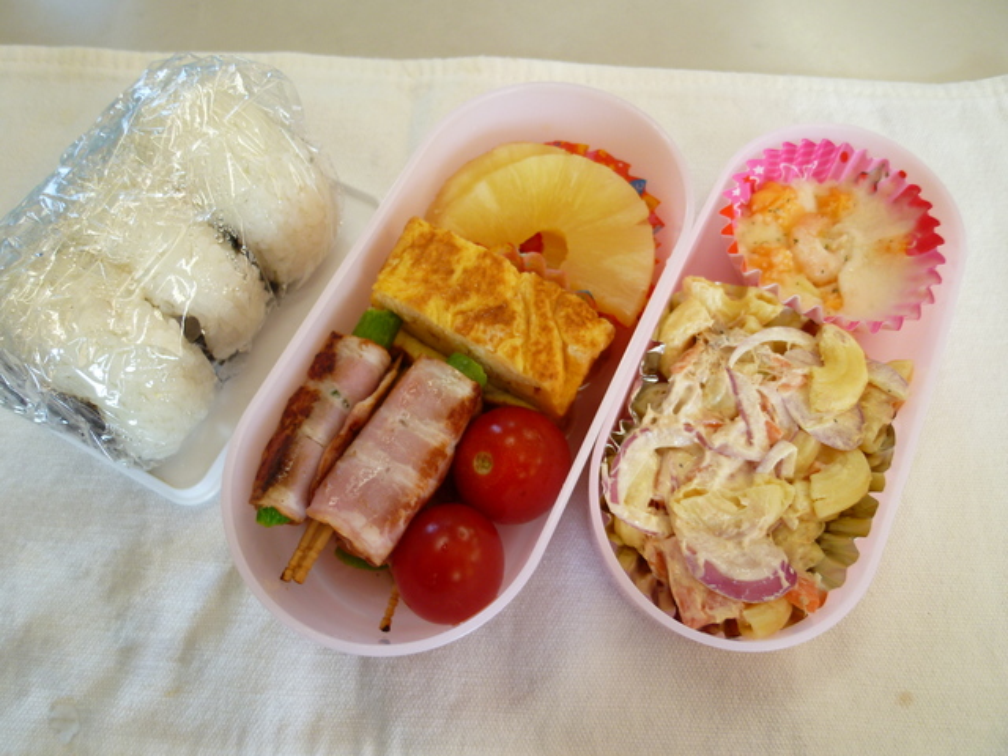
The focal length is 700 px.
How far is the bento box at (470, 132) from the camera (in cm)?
20.9
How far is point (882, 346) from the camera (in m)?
0.19
